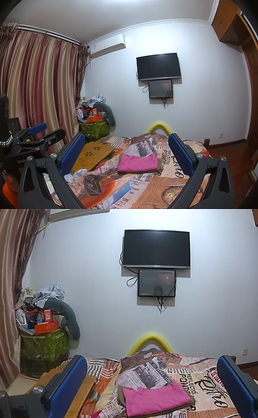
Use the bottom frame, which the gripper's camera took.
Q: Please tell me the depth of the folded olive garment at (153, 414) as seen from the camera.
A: About 51.3 centimeters.
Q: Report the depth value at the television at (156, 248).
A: About 158.1 centimeters.
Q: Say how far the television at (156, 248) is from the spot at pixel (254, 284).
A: About 136.5 centimeters.
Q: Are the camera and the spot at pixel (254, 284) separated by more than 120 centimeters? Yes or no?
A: Yes.
